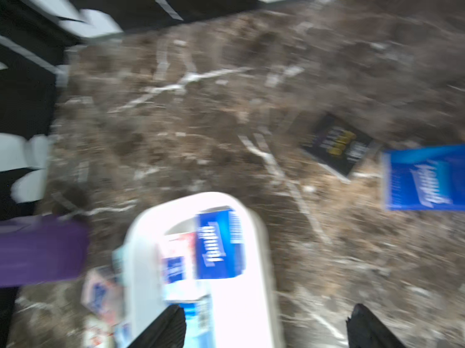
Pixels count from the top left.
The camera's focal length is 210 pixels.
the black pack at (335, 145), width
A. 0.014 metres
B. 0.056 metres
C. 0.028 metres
B. 0.056 metres
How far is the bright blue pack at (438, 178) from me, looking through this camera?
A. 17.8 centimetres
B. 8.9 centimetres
A. 17.8 centimetres
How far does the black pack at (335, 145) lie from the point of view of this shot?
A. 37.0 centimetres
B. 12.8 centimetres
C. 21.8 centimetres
C. 21.8 centimetres
